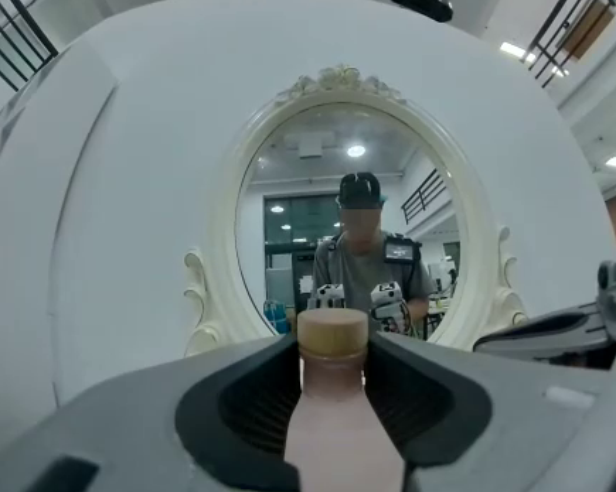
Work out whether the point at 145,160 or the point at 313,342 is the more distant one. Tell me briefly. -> The point at 145,160 is deeper.
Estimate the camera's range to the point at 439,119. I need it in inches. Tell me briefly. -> 15.5in or so.
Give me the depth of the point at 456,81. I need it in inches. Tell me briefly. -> Its depth is about 17.0in.
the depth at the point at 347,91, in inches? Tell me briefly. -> Approximately 16.5in.
